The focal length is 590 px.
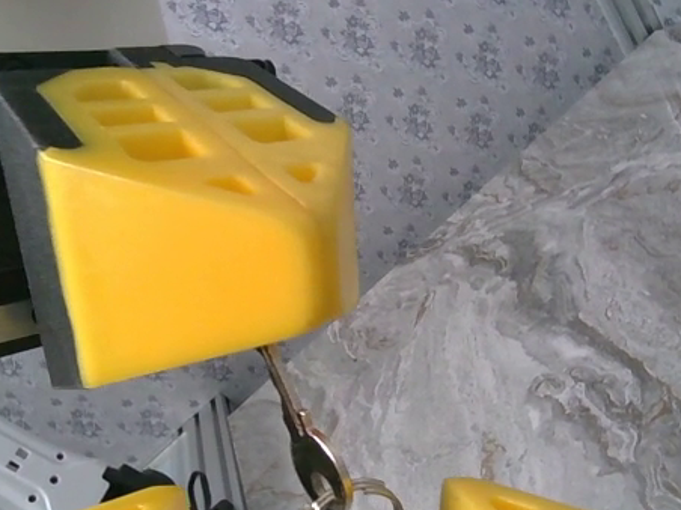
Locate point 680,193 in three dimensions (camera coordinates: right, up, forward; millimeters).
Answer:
(281, 51, 503)

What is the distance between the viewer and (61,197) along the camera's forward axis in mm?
74

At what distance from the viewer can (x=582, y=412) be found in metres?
0.40

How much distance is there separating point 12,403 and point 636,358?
689mm

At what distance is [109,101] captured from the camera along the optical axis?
94 mm

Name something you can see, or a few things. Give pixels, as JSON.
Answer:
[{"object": "key", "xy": [303, 429]}]

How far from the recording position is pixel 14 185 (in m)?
0.10

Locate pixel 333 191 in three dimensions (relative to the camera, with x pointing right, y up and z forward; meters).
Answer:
(-0.001, 0.008, 0.079)

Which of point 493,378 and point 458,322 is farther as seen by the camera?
point 458,322

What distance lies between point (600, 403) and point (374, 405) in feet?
0.69

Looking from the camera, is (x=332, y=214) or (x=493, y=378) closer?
(x=332, y=214)

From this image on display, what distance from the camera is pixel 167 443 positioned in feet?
2.52

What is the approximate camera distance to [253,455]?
61.8 cm

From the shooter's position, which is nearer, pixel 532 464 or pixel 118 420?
pixel 532 464

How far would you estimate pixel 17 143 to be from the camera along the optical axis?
0.277ft

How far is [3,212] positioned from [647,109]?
0.65m

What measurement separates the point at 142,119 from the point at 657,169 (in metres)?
0.55

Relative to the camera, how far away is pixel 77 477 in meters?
0.41
